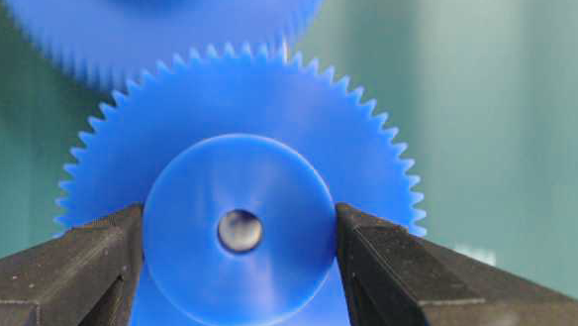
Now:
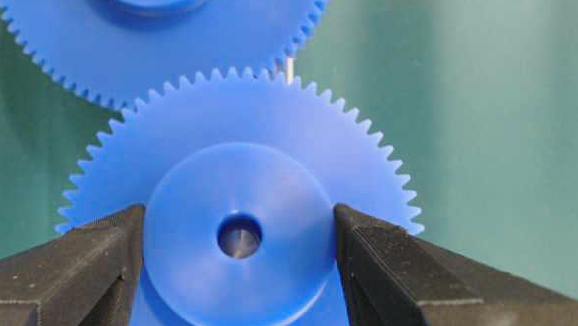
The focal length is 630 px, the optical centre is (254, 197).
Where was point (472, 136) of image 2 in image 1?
[522, 109]
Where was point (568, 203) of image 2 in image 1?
out of view
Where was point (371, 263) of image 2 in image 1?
on the gripper
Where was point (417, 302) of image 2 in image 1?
on the gripper
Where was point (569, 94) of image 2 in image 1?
out of view
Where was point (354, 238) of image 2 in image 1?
on the gripper
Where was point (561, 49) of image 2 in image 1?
out of view
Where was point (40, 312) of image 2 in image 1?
on the gripper
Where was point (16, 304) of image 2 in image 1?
on the gripper
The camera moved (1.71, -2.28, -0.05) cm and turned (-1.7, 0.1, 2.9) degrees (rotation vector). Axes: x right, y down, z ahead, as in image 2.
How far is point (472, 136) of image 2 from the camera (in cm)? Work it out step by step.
Match in image 1: (522, 109)
Lens distortion: small
Without the rotation = (522, 109) rotated by (1.7, -0.1, -2.9) degrees = (517, 76)
Parallax in y = 76 − 136 = -60 px
Pixels from centre = 76 − 197 = -121 px
Depth = (focal length × move down − pixels from centre × move ahead) ÷ parallax = (630 × (-2.28) − (-121) × (-0.05)) ÷ (-60) = (-1436.4 − 6.05) ÷ (-60) = -1442.45 ÷ (-60) = 24.0 cm
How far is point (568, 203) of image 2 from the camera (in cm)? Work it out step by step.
Match in image 1: out of view, so can't triangulate
Depth ≈ 23.9 cm
